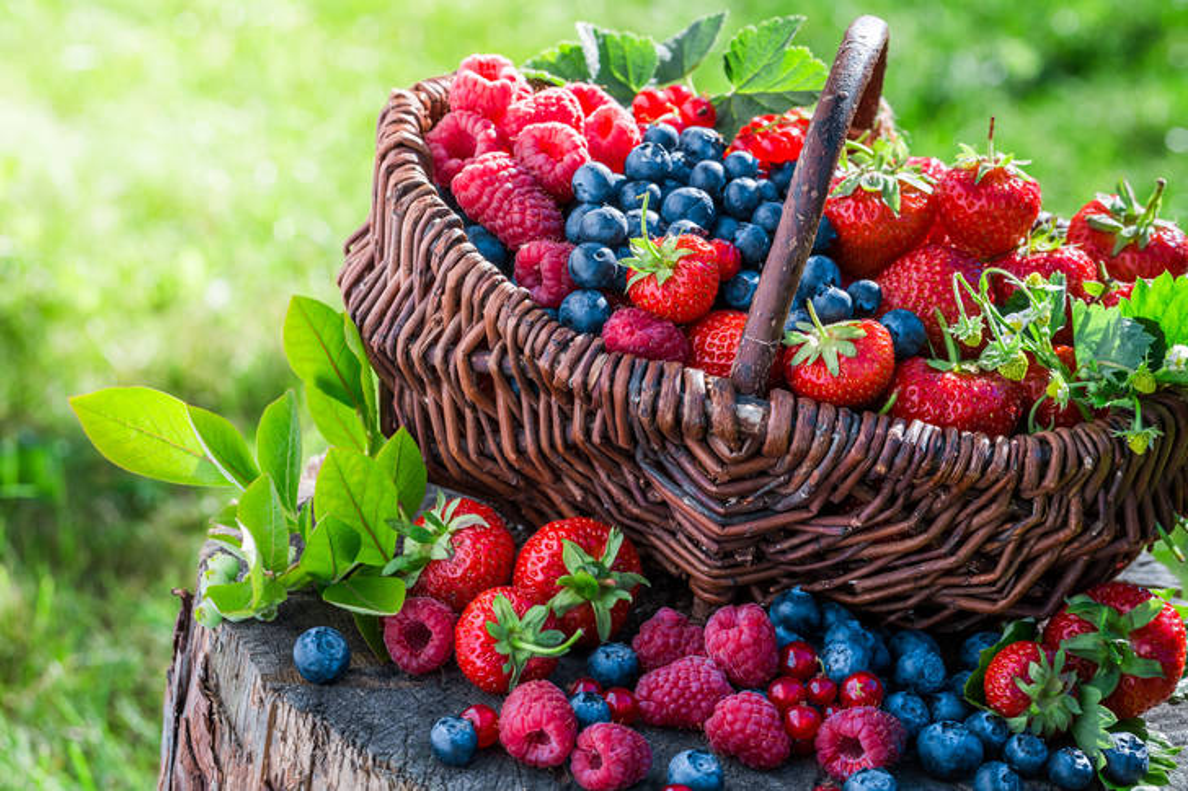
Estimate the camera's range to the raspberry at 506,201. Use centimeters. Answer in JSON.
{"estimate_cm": 53.0}
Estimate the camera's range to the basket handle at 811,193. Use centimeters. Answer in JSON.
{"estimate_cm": 46.4}
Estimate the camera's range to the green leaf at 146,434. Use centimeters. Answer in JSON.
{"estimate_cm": 50.2}
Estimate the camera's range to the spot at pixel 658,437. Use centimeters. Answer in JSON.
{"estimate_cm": 48.3}
